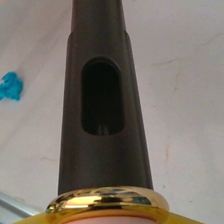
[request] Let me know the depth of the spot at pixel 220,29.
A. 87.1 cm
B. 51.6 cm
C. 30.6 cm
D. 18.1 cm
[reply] C.
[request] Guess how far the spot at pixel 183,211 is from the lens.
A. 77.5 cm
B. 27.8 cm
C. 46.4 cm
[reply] B.
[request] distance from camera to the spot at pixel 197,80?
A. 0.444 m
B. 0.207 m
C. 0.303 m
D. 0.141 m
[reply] C.
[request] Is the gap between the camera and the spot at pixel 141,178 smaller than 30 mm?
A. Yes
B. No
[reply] B.
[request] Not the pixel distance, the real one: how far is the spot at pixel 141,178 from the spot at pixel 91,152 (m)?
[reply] 0.014 m
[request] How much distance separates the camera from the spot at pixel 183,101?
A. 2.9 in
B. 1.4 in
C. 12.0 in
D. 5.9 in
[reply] C.
